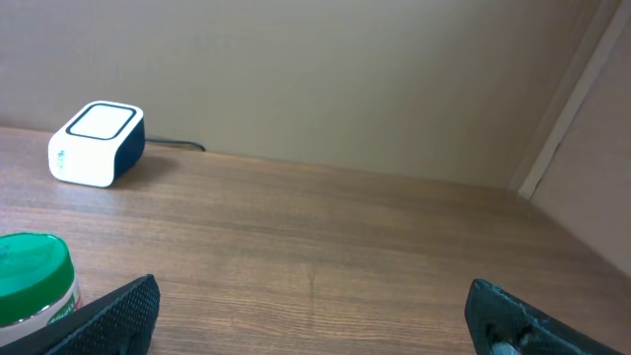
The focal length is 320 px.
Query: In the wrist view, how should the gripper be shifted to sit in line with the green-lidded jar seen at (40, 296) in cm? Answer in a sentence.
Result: The in-plane displacement between the gripper axis and the green-lidded jar seen at (40, 296) amounts to 17.5 cm to the left and 8.4 cm down.
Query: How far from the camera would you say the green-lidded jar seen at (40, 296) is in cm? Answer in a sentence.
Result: Looking through the camera, the green-lidded jar seen at (40, 296) is about 20.3 cm away.
